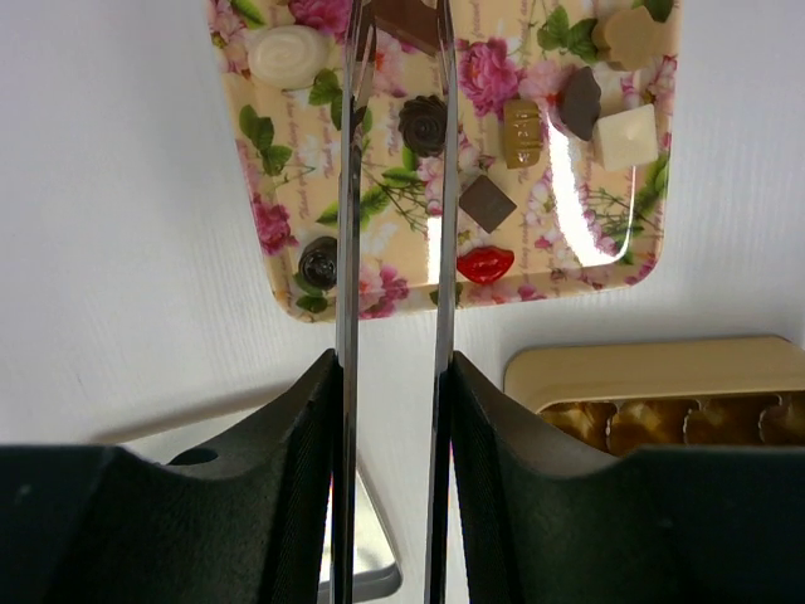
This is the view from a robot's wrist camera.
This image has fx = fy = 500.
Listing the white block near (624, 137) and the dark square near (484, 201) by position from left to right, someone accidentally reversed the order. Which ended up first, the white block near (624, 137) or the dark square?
the white block
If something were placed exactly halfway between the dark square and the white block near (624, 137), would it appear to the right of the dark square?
yes
